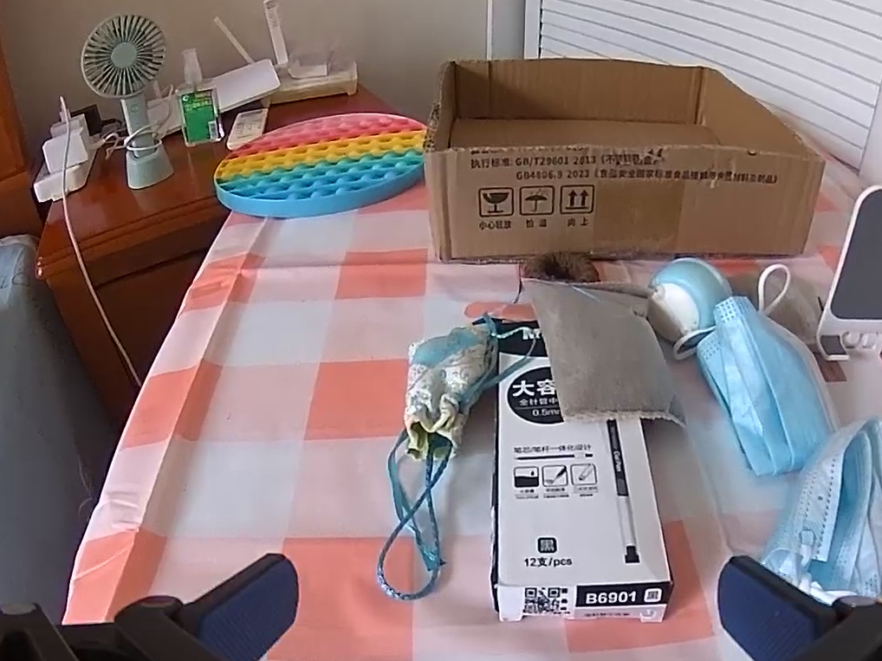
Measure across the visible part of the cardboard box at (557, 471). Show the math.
Actual size ~ 6.2 cm
Opposite edges: (495, 471), (650, 473)
Size in pixels = sqrt((650 - 495)**2 + (473 - 471)**2) = 155 px
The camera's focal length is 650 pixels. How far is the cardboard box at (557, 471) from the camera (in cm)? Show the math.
Distance = focal length * actual size / size in pixels = 650 * 6.2 / 155 = 26.0 cm
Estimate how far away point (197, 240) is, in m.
0.631
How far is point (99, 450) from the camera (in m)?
0.650
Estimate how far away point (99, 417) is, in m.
0.687
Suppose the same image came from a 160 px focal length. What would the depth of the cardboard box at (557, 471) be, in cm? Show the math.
Distance = focal length * actual size / size in pixels = 160 * 6.2 / 155 = 6.4 cm
